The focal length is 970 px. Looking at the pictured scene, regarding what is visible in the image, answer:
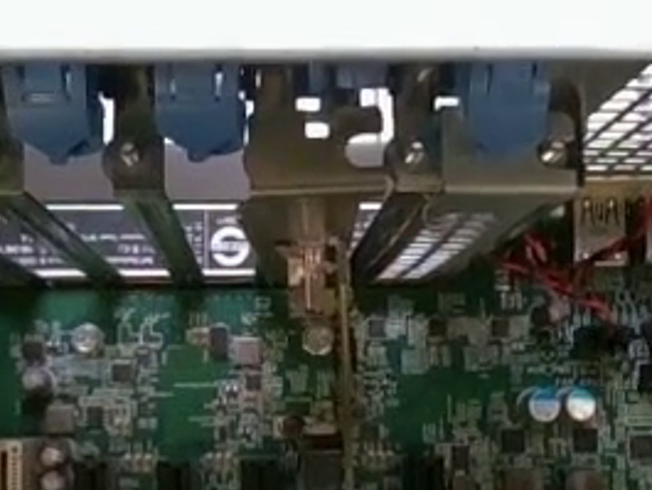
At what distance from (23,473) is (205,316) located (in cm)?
6.0

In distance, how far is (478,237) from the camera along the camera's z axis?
18.0cm

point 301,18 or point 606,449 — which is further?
point 606,449

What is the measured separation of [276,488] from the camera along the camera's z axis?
236mm

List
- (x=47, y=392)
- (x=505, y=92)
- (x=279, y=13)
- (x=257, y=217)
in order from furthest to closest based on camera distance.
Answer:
(x=47, y=392), (x=257, y=217), (x=505, y=92), (x=279, y=13)

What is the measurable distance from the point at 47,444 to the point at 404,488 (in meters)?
0.090

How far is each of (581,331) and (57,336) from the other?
134 millimetres

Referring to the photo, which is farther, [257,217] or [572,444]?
[572,444]

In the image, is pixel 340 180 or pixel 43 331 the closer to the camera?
pixel 340 180

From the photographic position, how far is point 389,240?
183 millimetres

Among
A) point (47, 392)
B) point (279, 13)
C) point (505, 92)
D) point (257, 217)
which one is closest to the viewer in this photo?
point (279, 13)

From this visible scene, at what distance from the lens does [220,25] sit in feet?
0.330

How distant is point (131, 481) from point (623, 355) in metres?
0.130

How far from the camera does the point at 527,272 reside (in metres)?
0.246

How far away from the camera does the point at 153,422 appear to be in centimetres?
24.2

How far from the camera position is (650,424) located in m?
0.250

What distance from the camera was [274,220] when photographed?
0.517 ft

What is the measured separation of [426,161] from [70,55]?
0.197ft

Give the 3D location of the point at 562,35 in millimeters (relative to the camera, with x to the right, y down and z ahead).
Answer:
(24, -21, 103)

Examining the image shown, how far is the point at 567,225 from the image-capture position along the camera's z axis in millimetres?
243

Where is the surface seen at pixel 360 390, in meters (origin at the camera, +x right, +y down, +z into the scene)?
(0.009, 0.037, 0.247)

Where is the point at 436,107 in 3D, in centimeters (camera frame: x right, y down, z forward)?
(1.6, -2.0, 14.3)

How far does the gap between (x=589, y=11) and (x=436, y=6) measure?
16mm
